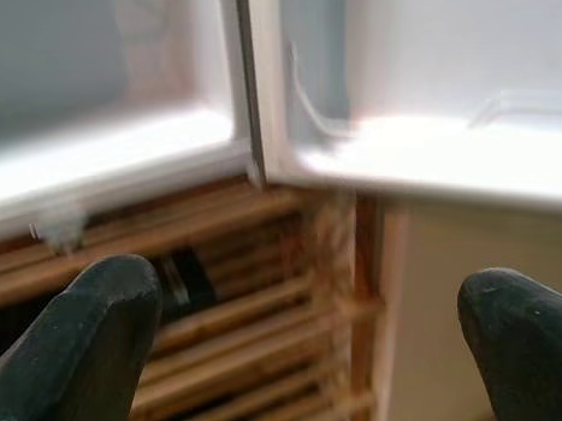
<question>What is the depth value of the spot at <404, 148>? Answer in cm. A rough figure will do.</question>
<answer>~33 cm</answer>
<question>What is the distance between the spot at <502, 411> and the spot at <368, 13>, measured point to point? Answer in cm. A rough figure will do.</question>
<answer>~28 cm</answer>
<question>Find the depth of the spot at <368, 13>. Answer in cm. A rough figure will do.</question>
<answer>~32 cm</answer>
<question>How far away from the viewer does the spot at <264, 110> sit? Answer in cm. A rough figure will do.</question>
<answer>~39 cm</answer>
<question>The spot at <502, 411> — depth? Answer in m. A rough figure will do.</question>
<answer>~0.09 m</answer>
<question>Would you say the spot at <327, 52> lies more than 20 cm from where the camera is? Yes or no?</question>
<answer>yes</answer>
